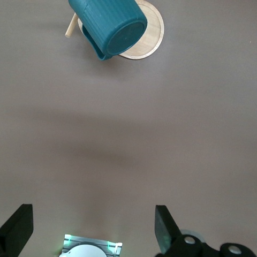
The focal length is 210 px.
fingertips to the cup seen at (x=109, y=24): 22.2 centimetres
